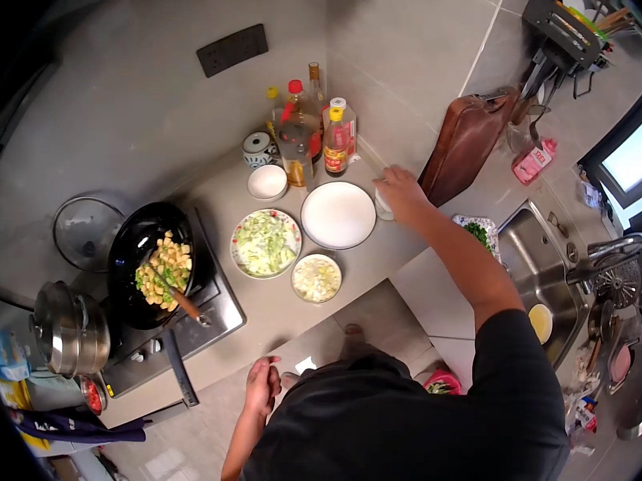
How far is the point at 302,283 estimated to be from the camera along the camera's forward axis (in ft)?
1.862

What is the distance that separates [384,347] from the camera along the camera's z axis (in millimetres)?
1613

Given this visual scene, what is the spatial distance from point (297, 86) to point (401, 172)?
1.057 feet

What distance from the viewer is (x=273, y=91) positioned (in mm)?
568

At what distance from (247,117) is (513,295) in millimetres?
952

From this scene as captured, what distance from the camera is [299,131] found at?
1.798 feet

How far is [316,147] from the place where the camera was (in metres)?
0.684

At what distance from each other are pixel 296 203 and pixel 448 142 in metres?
0.507

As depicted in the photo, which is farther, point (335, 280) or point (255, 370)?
point (335, 280)

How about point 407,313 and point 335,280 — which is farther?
point 407,313

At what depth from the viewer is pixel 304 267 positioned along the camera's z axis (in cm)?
59.2

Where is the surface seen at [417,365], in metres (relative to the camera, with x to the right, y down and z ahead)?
(0.645, 0.860, 1.433)

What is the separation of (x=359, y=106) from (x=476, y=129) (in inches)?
14.06

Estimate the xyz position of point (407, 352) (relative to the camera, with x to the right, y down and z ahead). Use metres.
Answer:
(0.586, 0.780, 1.499)

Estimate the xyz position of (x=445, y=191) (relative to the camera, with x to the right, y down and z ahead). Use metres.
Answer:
(0.325, -0.129, 0.579)

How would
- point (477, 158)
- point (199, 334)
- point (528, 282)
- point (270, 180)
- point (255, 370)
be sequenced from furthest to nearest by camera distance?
point (528, 282), point (270, 180), point (199, 334), point (477, 158), point (255, 370)

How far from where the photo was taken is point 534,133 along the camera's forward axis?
1.525ft

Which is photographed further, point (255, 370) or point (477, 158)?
point (477, 158)

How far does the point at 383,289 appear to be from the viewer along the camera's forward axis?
4.821ft

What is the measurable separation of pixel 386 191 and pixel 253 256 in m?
0.359

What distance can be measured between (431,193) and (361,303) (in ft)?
3.874

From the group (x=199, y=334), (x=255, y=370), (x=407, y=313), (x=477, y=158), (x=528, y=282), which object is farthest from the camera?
(x=407, y=313)

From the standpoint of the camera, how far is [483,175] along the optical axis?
7.666 feet
